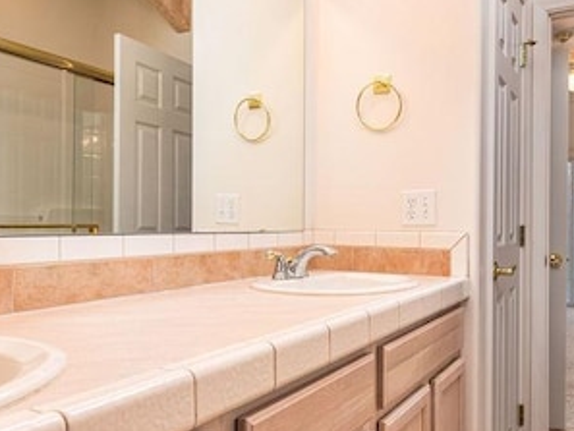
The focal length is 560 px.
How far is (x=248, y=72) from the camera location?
1.79 m

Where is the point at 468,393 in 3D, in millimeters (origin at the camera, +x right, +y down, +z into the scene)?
(552, 538, 1634)

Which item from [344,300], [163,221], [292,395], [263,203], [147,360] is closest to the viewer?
[147,360]

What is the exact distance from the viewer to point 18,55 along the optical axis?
1.12m

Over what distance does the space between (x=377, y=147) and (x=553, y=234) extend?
1.45m

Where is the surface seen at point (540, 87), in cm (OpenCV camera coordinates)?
(112, -56, 242)

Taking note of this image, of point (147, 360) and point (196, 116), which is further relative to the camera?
point (196, 116)

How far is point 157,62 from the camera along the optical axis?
1452 millimetres

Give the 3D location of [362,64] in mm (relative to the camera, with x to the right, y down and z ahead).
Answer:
(260, -508, 1895)

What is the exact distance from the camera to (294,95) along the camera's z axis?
194cm

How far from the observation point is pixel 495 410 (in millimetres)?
1892

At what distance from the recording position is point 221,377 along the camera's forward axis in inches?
25.1

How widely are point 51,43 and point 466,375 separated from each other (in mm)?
1396

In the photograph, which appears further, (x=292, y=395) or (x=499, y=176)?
(x=499, y=176)

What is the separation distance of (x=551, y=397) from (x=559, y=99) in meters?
1.52

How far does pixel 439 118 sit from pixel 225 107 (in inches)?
26.1

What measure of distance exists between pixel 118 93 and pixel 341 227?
878mm

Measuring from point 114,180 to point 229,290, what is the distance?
374 millimetres

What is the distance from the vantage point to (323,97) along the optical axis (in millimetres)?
1982

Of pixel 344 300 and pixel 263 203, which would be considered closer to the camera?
pixel 344 300

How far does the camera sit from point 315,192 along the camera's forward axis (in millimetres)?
1978

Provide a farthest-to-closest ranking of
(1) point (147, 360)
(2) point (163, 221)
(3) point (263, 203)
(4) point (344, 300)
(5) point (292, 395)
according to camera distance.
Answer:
(3) point (263, 203), (2) point (163, 221), (4) point (344, 300), (5) point (292, 395), (1) point (147, 360)

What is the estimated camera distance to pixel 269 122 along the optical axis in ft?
6.06
